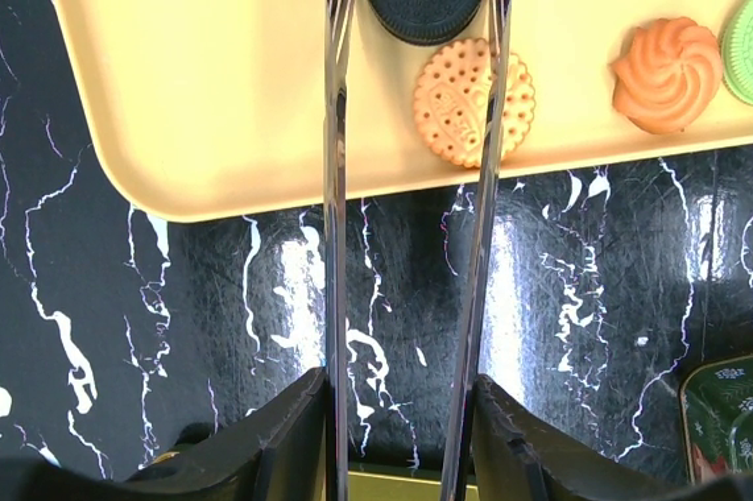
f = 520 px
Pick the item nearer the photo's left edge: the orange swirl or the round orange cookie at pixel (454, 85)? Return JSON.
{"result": "the round orange cookie"}
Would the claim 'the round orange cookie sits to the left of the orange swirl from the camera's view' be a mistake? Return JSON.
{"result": "no"}
